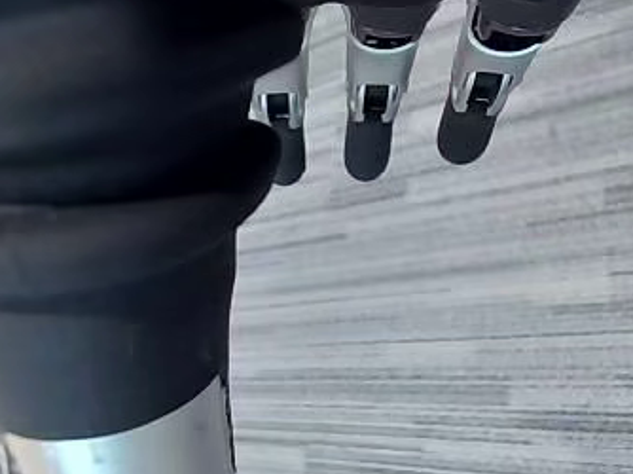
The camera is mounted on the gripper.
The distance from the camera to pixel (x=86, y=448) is 0.07 m.
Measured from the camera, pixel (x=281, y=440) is 0.76 m away.
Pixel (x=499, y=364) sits 0.66 m from the camera.
